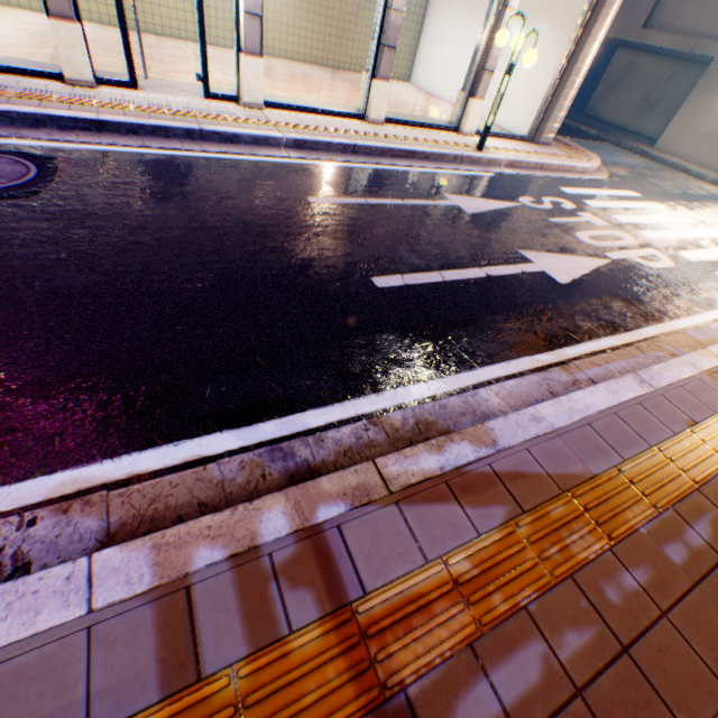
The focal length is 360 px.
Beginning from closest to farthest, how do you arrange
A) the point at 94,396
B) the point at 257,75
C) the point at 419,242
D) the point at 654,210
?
the point at 94,396 → the point at 419,242 → the point at 257,75 → the point at 654,210

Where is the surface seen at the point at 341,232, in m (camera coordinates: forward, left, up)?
(4.62, 0.22, 1.62)

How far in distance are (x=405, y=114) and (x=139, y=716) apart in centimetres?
1250

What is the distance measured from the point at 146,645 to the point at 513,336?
3.62 metres

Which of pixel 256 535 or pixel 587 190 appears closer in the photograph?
pixel 256 535

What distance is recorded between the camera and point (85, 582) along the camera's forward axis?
4.76ft

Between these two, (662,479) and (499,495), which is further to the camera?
(662,479)

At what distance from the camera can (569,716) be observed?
4.78 feet

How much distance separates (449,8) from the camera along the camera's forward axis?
12.8 meters

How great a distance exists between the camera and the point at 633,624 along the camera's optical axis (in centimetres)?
175

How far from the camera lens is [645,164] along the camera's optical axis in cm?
1429

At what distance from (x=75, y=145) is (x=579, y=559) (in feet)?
23.3

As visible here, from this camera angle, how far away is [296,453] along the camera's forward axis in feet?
7.43

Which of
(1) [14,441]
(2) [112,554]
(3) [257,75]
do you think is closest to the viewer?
(2) [112,554]

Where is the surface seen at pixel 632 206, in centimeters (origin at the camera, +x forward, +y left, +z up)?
(876, -666, 371)

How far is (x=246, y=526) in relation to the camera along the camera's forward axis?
172 centimetres

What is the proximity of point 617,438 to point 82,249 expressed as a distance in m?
4.79

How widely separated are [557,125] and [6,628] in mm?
14360

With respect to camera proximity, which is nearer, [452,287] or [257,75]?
[452,287]

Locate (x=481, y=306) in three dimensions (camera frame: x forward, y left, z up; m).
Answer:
(4.01, -1.37, 0.58)

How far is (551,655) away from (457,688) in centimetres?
48

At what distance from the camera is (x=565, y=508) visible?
2.14m

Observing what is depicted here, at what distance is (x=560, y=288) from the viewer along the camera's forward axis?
186 inches
